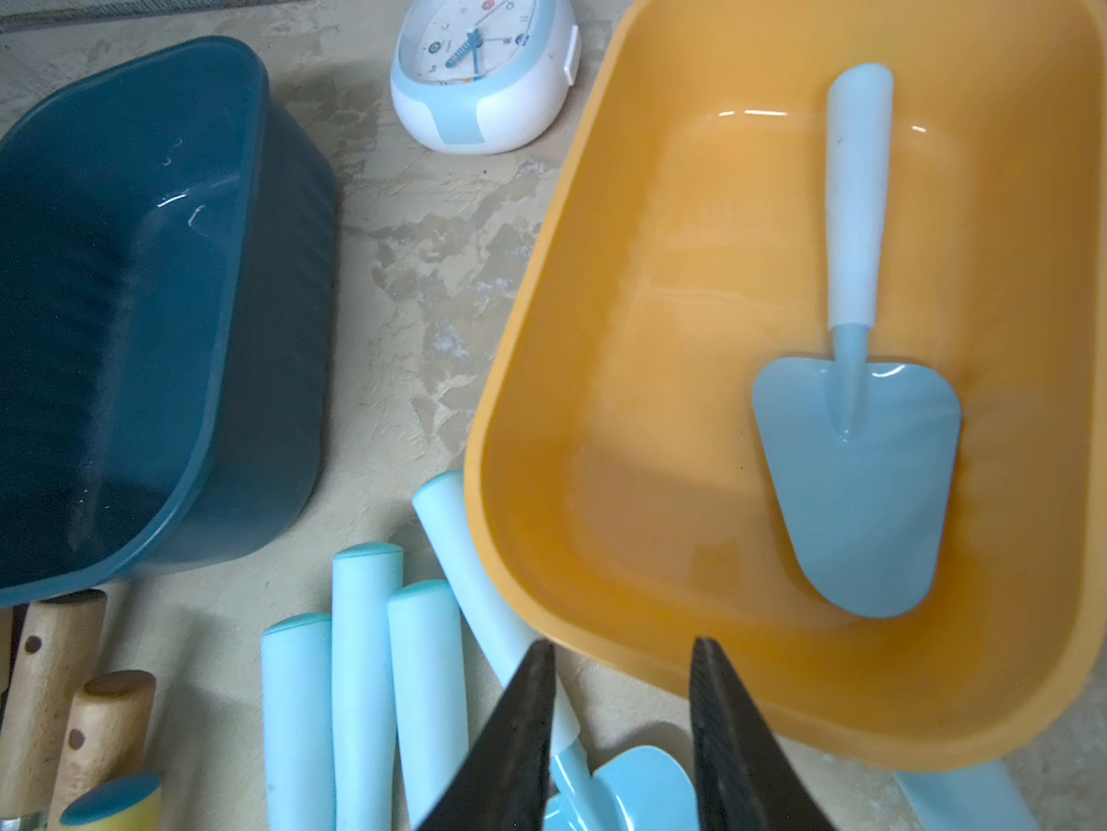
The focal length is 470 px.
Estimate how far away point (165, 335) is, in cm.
27.0
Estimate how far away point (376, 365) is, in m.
0.24
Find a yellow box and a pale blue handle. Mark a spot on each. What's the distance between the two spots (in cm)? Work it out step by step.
Yellow box: at (621, 497), depth ≈ 19.4 cm
Pale blue handle: at (861, 91), depth ≈ 19.1 cm
Offset in the image plane ≈ 18.3 cm
Depth offset = 19.4 − 19.1 = 0.3 cm
Total distance = √(offset in the image plane² + depth offset²) = √(18.3² + 0.3²) = 18.3 cm
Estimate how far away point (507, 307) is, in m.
0.24
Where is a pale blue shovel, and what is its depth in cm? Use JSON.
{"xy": [856, 422], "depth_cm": 17.4}
